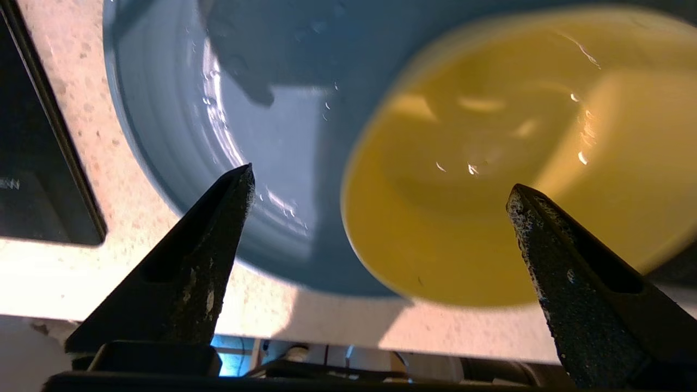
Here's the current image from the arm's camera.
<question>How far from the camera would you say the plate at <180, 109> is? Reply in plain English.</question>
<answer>It's 13.7 centimetres away.</answer>
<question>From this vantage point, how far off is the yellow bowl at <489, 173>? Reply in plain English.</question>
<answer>Approximately 16.3 centimetres.</answer>
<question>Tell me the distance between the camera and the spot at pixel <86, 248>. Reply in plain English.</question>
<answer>Around 19.3 centimetres.</answer>
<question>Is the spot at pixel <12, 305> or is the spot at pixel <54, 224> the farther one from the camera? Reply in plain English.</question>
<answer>That's the spot at pixel <12, 305>.</answer>
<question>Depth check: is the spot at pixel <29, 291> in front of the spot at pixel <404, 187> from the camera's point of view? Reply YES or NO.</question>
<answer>NO.</answer>
